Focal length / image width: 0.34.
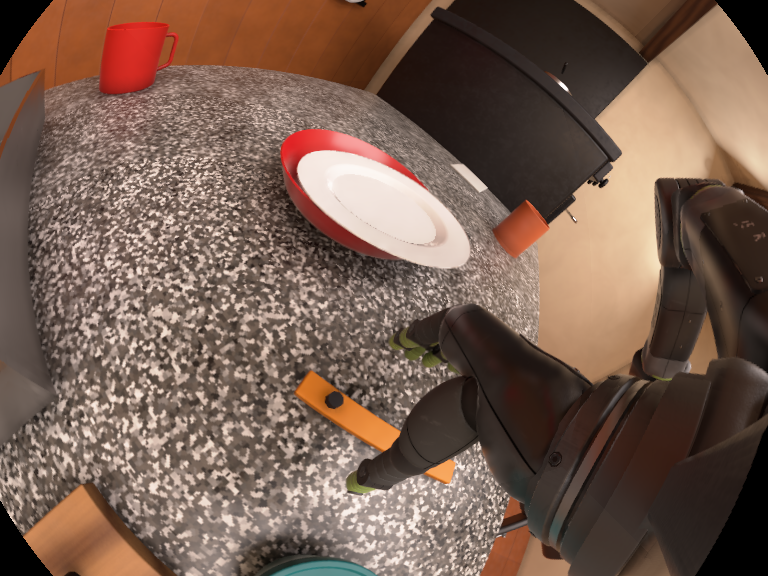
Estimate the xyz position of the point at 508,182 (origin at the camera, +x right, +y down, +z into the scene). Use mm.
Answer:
(595, -504, 1100)

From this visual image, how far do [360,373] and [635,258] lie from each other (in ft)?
7.198

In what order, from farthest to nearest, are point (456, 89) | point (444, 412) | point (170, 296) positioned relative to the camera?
1. point (456, 89)
2. point (170, 296)
3. point (444, 412)

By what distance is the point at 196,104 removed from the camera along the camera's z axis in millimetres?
330

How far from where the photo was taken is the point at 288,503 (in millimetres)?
141

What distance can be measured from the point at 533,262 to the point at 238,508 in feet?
3.302

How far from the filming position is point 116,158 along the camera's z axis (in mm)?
187

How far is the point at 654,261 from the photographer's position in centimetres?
122.8

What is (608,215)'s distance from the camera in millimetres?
1343

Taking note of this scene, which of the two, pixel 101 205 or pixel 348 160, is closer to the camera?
pixel 101 205

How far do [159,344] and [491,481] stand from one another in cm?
37.3

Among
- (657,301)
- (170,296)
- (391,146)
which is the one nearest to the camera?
(170,296)

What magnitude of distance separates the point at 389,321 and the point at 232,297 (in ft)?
0.568

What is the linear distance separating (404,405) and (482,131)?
1.259 metres

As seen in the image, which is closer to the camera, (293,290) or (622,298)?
(293,290)

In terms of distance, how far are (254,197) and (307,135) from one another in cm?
13.6

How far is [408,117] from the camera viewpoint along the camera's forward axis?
3.897 ft

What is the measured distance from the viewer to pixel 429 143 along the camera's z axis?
1.004m

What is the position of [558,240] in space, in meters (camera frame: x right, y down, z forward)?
(1.283, -0.349, 1.631)

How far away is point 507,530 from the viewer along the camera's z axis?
56.4 centimetres

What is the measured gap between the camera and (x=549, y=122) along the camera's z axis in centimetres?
86.4

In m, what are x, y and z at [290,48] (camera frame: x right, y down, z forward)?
(-0.546, -1.399, 1.024)

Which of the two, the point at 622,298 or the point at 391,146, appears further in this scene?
the point at 622,298
